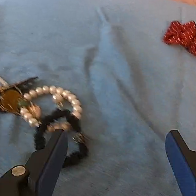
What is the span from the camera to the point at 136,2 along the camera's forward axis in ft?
1.426

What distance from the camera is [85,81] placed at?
0.250 metres

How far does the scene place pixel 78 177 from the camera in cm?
16.8

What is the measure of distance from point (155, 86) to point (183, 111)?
51 mm

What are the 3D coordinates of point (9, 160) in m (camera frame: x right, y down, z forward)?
(-0.088, 0.062, 0.170)

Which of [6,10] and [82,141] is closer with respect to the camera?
[82,141]

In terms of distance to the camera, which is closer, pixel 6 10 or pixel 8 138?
pixel 8 138

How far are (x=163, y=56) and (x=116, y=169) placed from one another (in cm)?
19.6

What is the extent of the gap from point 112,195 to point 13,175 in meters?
0.110

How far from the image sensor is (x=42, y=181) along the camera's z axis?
0.074 metres

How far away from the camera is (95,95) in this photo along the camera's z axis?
235mm

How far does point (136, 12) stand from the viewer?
0.391 metres

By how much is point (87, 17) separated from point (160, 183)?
32.7 centimetres

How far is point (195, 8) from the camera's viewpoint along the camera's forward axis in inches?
17.65

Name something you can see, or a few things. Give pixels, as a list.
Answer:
- black hair tie [82, 149]

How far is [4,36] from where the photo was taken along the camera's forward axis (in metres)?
0.317

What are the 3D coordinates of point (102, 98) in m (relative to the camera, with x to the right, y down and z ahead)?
(0.005, 0.001, 0.231)

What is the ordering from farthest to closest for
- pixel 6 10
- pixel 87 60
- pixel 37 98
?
pixel 6 10 → pixel 87 60 → pixel 37 98
